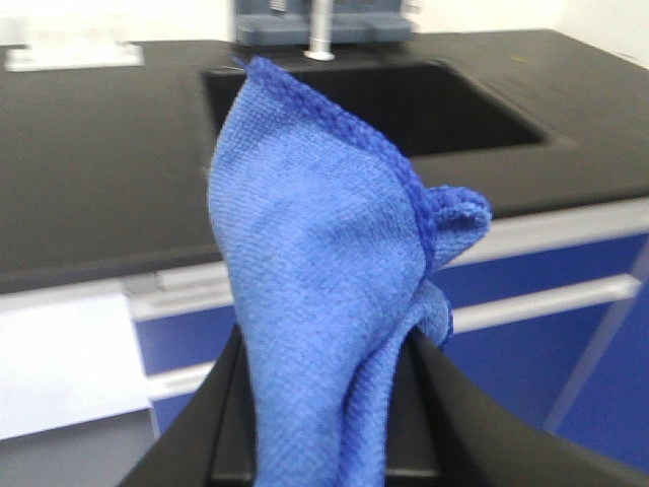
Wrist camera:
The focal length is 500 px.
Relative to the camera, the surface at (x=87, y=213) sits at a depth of 55.6 centimeters.
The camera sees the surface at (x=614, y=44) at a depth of 118.6 centimeters.
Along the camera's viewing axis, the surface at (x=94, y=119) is 75.4 centimeters out.
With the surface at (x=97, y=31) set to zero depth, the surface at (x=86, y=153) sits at -25.8 centimeters.
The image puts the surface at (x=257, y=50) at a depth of 105.8 centimeters.
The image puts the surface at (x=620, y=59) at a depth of 113.4 centimeters.
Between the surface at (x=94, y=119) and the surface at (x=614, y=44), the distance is 114.1 centimeters.
